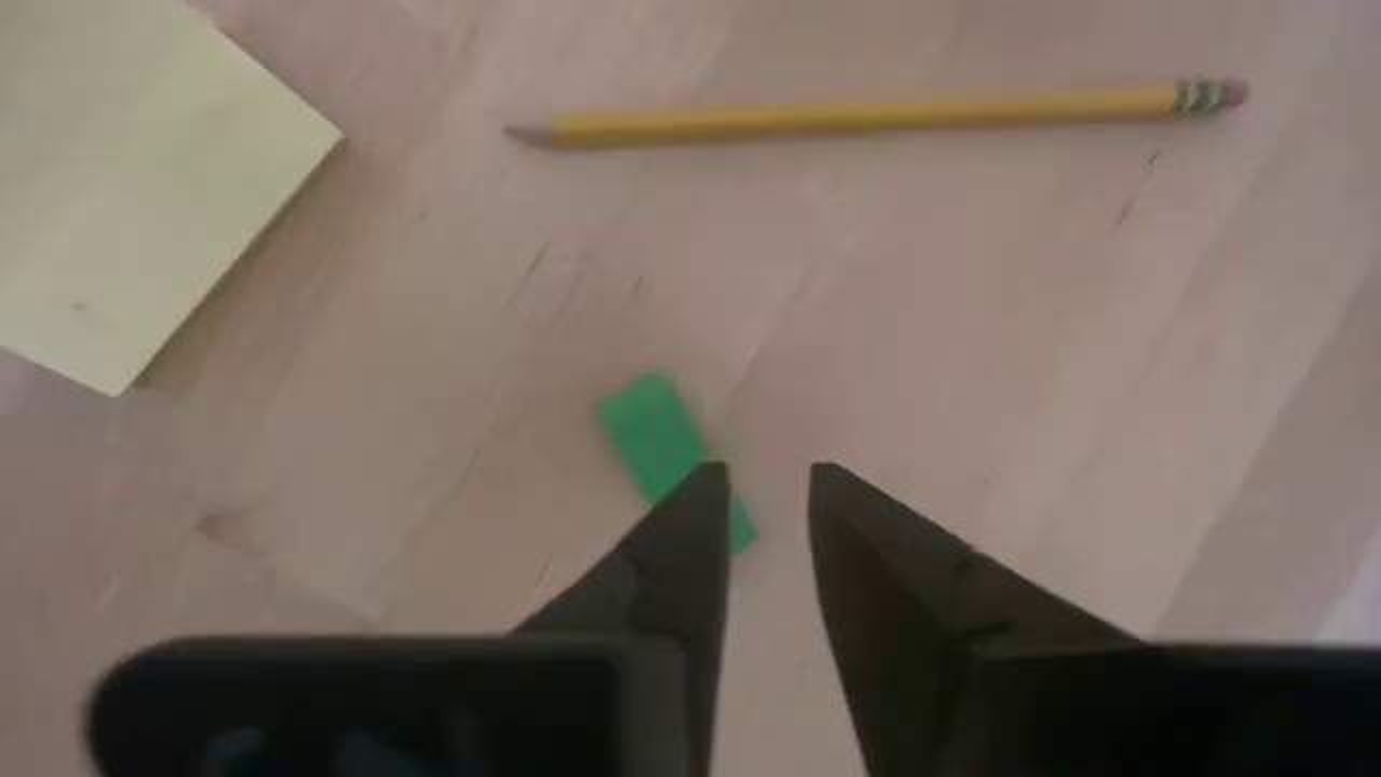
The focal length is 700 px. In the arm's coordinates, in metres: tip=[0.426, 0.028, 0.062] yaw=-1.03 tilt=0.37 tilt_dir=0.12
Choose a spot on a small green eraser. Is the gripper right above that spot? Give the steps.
Small green eraser: at (659, 441)
Spot straight below the gripper: (689, 451)
Gap right in the image: about -0.008 m
Gap up in the image: about 0.002 m
Image right, in the arm's axes = (cos(yaw), sin(yaw)) = (cos(-1.03), sin(-1.03)) = (0.515, -0.857)
Image up, in the arm's axes = (-sin(yaw), cos(yaw)) = (0.857, 0.515)
Move = gap right * image right + gap up * image up = -0.008 * (0.515, -0.857) + 0.002 * (0.857, 0.515) = (-0.002, 0.008) m
New position = tip + move = (0.426, 0.028) + (-0.002, 0.008) = (0.424, 0.036) m
Distance to move = sqrt((-0.002)^2 + 0.008^2) = 0.008 m
Lined up (within 0.02 m)? 0.008 < 0.02, so yes
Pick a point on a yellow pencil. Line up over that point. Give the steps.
Yellow pencil: at (862, 113)
Spot straight below the gripper: (689, 451)
Gap right in the image: about 0.041 m
Gap up in the image: about 0.083 m
Image right, in the arm's axes = (cos(yaw), sin(yaw)) = (cos(-1.03), sin(-1.03)) = (0.515, -0.857)
Image up, in the arm's axes = (-sin(yaw), cos(yaw)) = (0.857, 0.515)
Move = gap right * image right + gap up * image up = 0.041 * (0.515, -0.857) + 0.083 * (0.857, 0.515) = (0.092, 0.008) m
New position = tip + move = (0.426, 0.028) + (0.092, 0.008) = (0.518, 0.036) m
Distance to move = sqrt(0.092^2 + 0.008^2) = 0.092 m
Lined up already (within 0.02 m)? 0.092 >= 0.02, so no
